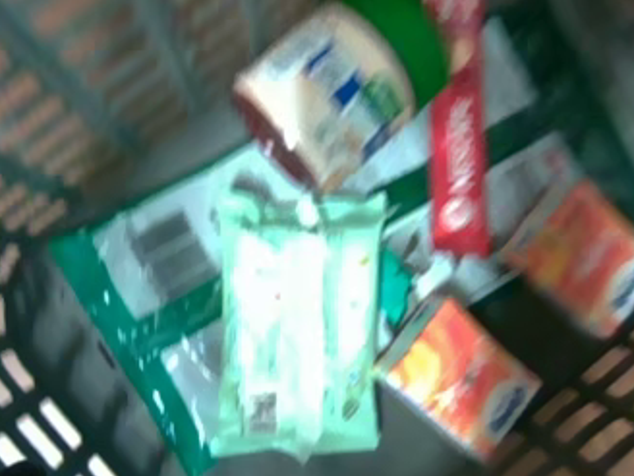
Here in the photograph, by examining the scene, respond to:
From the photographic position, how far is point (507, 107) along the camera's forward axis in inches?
13.38

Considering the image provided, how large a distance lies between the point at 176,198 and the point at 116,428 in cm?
12.2

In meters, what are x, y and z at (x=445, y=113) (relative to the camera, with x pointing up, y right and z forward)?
(0.064, 0.067, 0.327)

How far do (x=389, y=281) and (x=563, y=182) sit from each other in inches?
4.20

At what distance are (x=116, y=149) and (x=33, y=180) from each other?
0.043 metres

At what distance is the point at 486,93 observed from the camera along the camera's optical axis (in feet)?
1.111

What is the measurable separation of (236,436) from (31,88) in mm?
190

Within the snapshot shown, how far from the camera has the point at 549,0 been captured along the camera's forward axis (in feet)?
1.156

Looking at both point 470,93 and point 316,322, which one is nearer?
point 316,322

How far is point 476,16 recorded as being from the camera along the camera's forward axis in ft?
1.097

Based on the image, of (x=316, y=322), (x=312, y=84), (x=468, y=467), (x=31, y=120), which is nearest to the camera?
(x=31, y=120)

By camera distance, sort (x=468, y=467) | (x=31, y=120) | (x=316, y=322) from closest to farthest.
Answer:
(x=31, y=120)
(x=316, y=322)
(x=468, y=467)

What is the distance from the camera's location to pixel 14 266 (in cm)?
30.4

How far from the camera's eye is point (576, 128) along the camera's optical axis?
1.133 ft

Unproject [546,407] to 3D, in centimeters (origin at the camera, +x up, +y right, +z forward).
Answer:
(-9.2, 12.4, 32.9)

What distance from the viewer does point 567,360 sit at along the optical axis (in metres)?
0.343

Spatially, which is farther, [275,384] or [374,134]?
[275,384]

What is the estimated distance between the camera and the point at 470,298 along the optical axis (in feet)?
1.111

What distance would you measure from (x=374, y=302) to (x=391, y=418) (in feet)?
0.222

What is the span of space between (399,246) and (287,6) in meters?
0.129

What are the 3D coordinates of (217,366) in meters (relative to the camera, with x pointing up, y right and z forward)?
(-0.065, -0.050, 0.318)

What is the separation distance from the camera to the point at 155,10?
20.4 centimetres

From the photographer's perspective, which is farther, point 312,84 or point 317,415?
point 317,415
